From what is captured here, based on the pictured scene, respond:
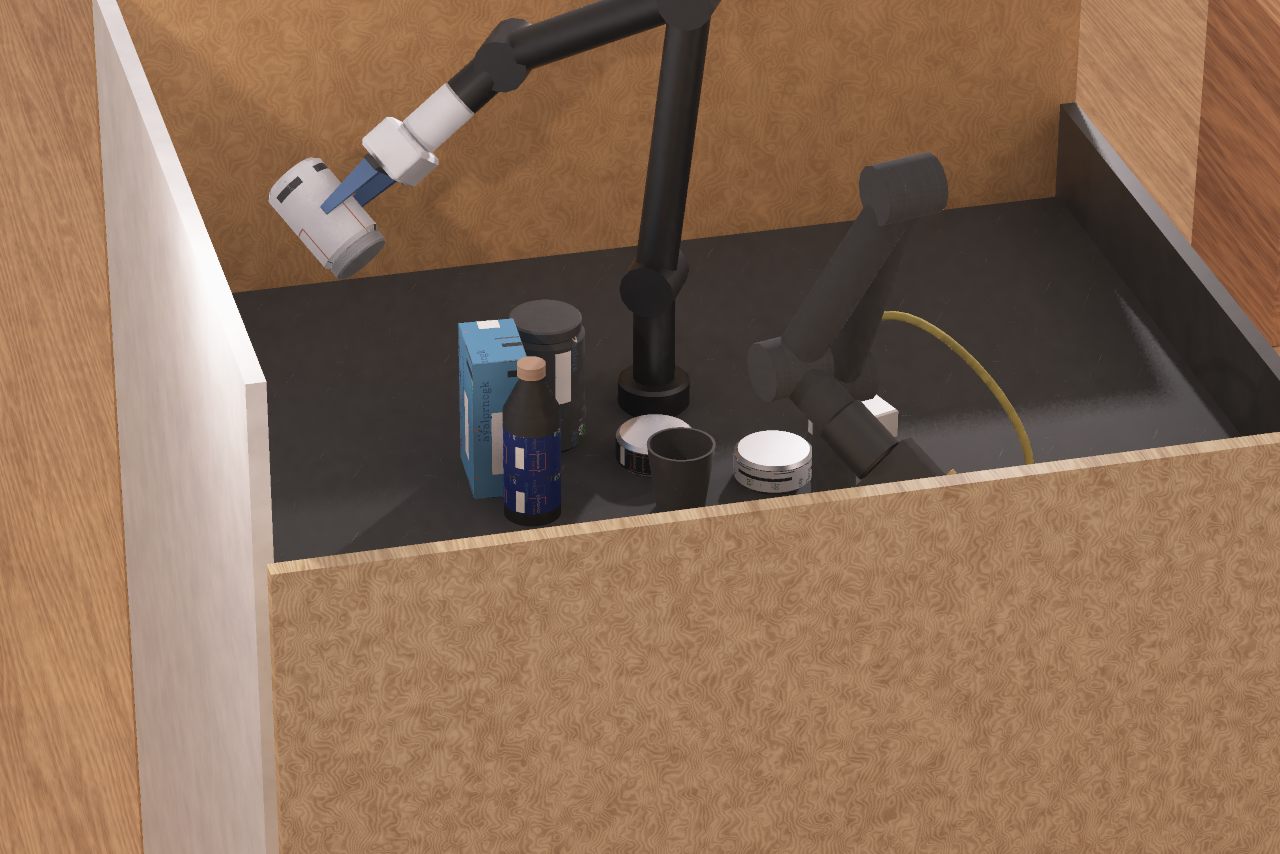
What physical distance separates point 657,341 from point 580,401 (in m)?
0.116

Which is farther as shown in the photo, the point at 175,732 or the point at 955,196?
the point at 955,196

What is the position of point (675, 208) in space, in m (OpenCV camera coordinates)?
(0.038, -0.234, 4.867)

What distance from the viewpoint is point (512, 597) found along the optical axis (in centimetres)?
430.0

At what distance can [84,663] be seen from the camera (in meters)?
6.178

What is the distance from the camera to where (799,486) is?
484.2 centimetres

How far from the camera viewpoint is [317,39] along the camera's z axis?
16.811 ft

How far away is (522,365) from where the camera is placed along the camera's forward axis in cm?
471.5

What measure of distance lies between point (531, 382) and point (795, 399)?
0.316m

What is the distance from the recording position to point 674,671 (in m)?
4.389

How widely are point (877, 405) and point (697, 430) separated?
240 millimetres

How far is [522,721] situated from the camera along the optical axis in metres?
4.371

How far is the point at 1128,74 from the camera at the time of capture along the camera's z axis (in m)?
7.829

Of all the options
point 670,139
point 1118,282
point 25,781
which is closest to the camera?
point 670,139

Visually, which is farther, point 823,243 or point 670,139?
point 823,243

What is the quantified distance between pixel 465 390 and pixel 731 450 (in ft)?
1.014

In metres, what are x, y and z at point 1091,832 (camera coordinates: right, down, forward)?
(0.458, 0.412, 4.617)
